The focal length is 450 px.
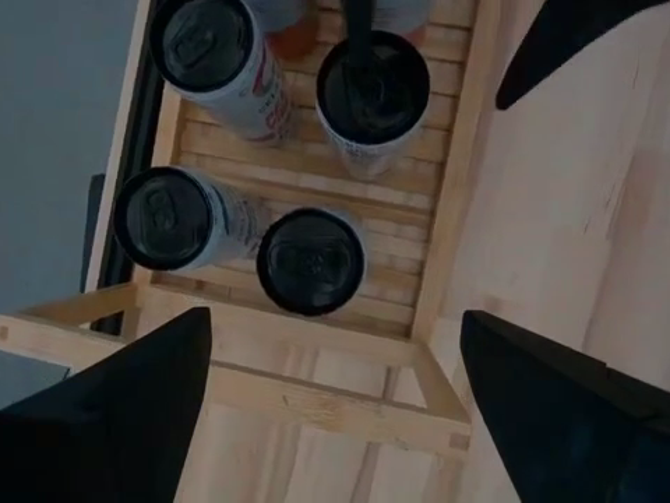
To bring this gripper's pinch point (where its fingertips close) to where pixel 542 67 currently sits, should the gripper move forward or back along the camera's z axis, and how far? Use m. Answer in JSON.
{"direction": "forward", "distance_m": 0.071}

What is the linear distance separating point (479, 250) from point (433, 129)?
4.16 inches

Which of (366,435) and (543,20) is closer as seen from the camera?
(543,20)

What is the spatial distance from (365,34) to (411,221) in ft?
0.681

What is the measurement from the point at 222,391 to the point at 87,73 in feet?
4.233

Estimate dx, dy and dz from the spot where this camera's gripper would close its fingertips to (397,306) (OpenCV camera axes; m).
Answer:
(0.047, 0.026, 0.269)

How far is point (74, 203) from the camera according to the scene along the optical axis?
121.2 centimetres

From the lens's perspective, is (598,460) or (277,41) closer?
(598,460)

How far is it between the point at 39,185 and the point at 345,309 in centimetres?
121.0

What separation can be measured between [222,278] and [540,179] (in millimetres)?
275

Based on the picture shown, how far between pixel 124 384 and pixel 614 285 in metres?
0.398

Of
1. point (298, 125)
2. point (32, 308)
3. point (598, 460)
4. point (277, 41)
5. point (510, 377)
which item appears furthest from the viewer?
point (298, 125)

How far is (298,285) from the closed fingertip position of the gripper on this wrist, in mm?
120

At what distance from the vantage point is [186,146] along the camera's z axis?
38.6 cm

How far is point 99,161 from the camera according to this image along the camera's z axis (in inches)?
47.28

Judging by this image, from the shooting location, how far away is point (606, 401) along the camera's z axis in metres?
0.067

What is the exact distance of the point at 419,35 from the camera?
339 millimetres

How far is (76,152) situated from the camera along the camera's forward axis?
3.962ft

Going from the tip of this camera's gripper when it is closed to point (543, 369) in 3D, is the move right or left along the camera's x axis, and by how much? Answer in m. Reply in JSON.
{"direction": "right", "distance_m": 0.033}

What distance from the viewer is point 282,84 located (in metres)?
0.298

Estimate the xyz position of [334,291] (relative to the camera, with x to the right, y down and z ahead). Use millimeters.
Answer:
(-1, 20, 226)

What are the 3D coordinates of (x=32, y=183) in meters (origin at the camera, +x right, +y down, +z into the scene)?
(-0.855, -0.192, 1.220)

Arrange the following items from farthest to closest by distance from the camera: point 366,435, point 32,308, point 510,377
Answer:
point 32,308
point 366,435
point 510,377

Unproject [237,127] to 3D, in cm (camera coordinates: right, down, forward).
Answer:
(-6.6, -8.3, 30.2)

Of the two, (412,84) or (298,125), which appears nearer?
(412,84)

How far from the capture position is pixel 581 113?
1.205 ft

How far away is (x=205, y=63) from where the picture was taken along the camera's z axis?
0.228 m
